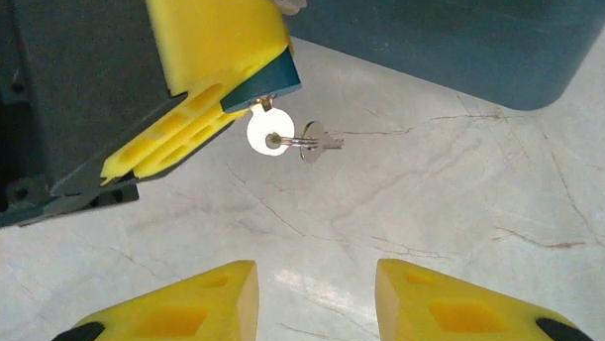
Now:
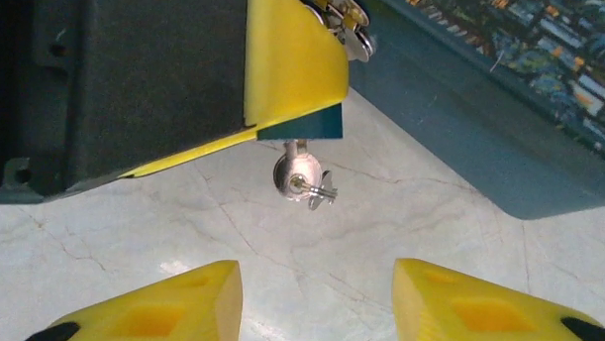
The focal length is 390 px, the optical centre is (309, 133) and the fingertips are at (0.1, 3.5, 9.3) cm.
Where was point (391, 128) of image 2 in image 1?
[383, 75]
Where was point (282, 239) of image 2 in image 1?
[321, 216]
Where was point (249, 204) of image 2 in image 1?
[284, 192]
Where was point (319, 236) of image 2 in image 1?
[352, 203]
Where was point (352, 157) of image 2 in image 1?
[361, 121]
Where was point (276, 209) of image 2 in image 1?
[308, 190]
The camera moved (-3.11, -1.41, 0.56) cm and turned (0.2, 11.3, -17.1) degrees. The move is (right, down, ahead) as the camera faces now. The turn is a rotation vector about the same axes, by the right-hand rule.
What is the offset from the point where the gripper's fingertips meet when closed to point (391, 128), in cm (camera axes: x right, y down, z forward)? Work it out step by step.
Same point in image 1: (383, 75)
Lens distortion: small
With the camera's turn undone = (383, 75) rotated by (-0.2, -11.3, 17.1) degrees = (320, 90)
Parallax in x = 320 − 391 = -71 px
Pixels from centre = 320 − 309 = 11 px
Depth = (focal length × move right − pixels from centre × move ahead) ÷ parallax = (390 × (-3.11) − 11 × 0.56) ÷ (-71) = (-1212.9 − 6.16) ÷ (-71) = -1219.06 ÷ (-71) = 17.2 cm
Right of the camera = (x − centre x) × depth ÷ focal length = (391 − 309) × 17.2 ÷ 390 = 3.6 cm
Down from the camera = (y − centre y) × depth ÷ focal length = (128 − 133) × 17.2 ÷ 390 = -0.2 cm
Offset = (right, down, depth) − fingertips = (3.6, -0.2, 17.2) − (0.1, 3.5, 9.3) = (3.5, -3.7, 7.9) cm
Is that point where the fingertips would close? no
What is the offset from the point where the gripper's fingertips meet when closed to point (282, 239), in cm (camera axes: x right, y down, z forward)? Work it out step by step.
Same point in image 1: (321, 216)
Lens distortion: small
With the camera's turn undone = (321, 216) rotated by (-0.2, -11.3, 17.1) degrees = (219, 207)
Parallax in x = 219 − 282 = -63 px
Pixels from centre = 219 − 309 = -90 px
Depth = (focal length × move right − pixels from centre × move ahead) ÷ parallax = (390 × (-3.11) − (-90) × 0.56) ÷ (-63) = (-1212.9 − (-50.4)) ÷ (-63) = -1162.5 ÷ (-63) = 18.5 cm
Right of the camera = (x − centre x) × depth ÷ focal length = (282 − 309) × 18.5 ÷ 390 = -1.3 cm
Down from the camera = (y − centre y) × depth ÷ focal length = (239 − 133) × 18.5 ÷ 390 = 5.0 cm
Offset = (right, down, depth) − fingertips = (-1.3, 5.0, 18.5) − (0.1, 3.5, 9.3) = (-1.4, 1.5, 9.2) cm
Is that point where the fingertips would close? no
